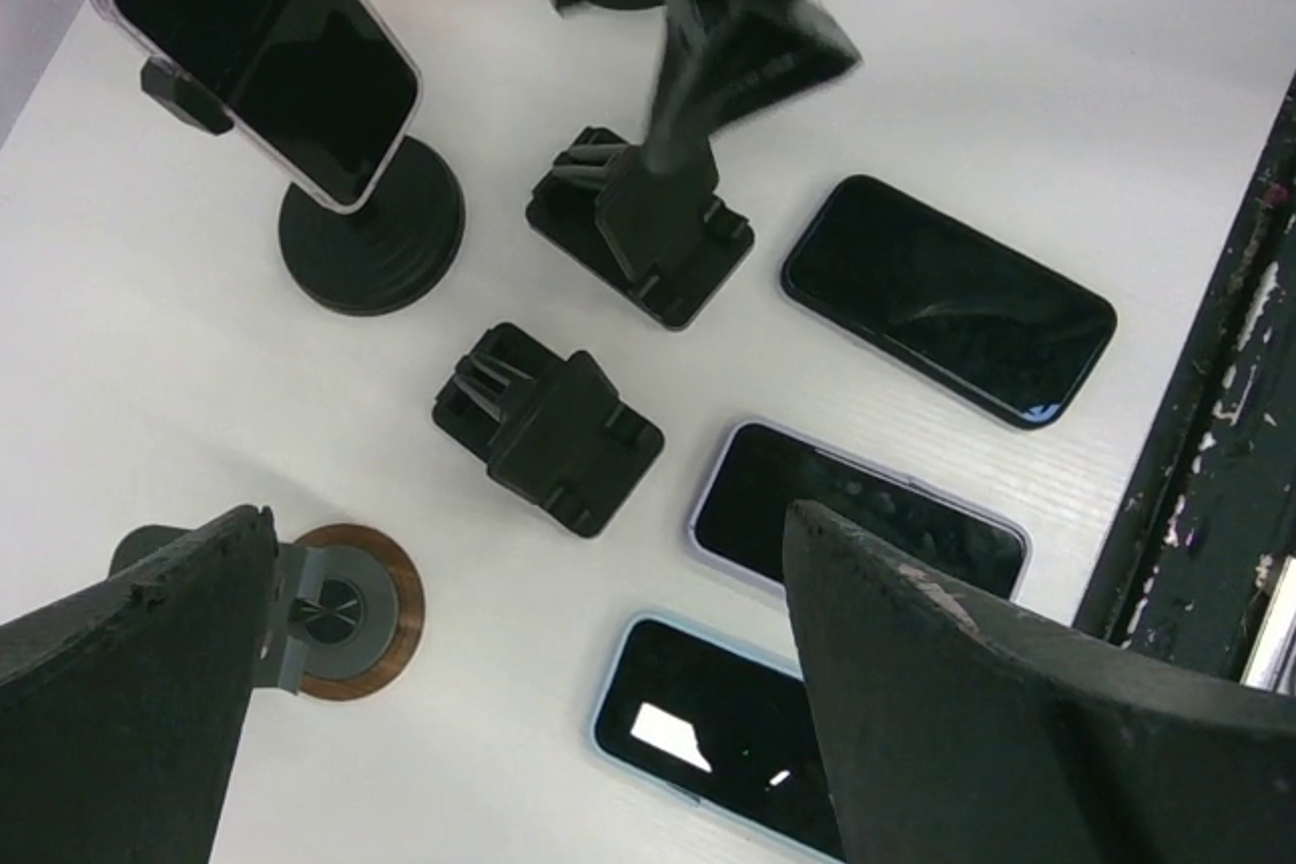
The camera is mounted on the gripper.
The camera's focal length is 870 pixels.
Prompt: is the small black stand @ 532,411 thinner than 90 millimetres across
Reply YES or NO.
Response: YES

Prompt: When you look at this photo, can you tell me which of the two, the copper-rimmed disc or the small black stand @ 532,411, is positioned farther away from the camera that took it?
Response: the copper-rimmed disc

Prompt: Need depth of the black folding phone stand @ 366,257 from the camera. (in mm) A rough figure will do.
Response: approximately 494 millimetres

